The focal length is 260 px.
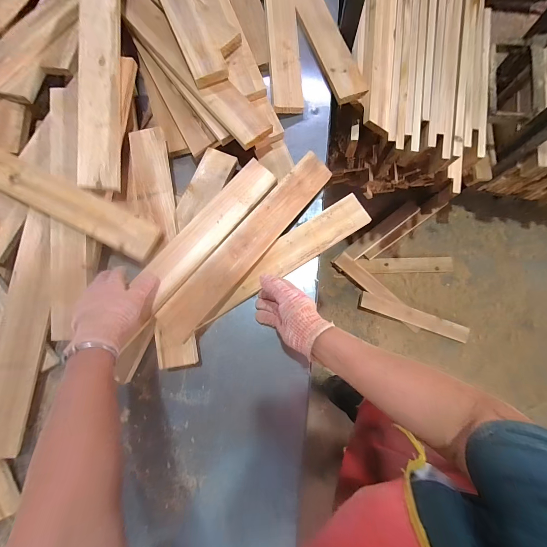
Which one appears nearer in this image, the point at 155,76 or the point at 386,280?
the point at 155,76

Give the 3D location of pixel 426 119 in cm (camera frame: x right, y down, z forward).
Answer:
(38.8, -39.1, 64.7)

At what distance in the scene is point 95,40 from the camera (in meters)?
0.500

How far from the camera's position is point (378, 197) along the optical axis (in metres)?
1.310

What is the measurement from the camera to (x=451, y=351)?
1.195 m

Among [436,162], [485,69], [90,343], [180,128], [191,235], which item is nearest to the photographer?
[90,343]

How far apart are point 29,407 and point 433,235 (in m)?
1.581

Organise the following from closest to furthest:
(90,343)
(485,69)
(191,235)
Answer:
(90,343)
(191,235)
(485,69)

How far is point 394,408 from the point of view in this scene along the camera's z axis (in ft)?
1.061

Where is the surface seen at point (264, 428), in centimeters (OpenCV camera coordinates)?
(-1.8, 30.3, 49.9)

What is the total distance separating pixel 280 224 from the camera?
1.646 feet

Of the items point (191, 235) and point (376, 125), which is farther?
point (376, 125)

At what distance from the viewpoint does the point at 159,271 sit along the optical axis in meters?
0.455

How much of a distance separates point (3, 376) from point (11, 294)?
150 mm

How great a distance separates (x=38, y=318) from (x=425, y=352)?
1.407 m

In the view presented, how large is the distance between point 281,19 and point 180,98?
30.2 centimetres

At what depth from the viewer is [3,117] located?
1.758 feet

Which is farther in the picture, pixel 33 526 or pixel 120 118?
pixel 120 118

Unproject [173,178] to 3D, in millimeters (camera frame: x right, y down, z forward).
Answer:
(-226, -216, 580)

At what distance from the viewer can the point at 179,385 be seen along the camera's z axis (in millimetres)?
510

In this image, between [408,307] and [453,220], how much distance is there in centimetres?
53.4

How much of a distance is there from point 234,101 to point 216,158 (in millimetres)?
112

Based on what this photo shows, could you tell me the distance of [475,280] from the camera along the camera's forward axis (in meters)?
1.253
